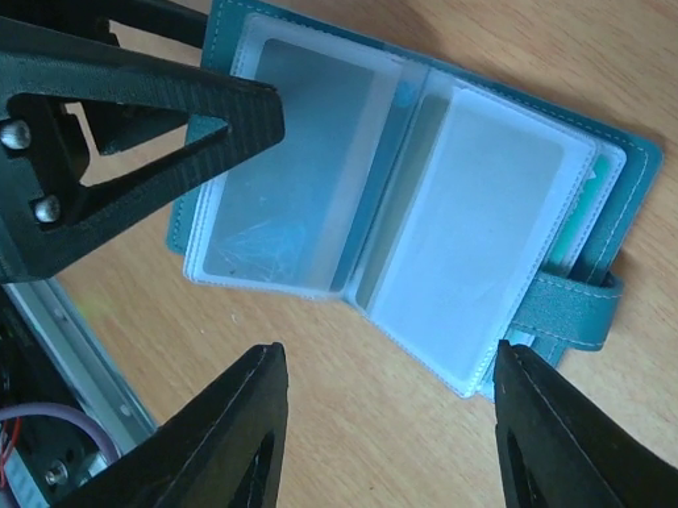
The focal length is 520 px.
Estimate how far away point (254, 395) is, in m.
0.074
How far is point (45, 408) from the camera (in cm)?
31.3
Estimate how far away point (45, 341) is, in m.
0.328
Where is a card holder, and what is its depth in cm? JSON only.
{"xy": [553, 311], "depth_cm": 15.7}
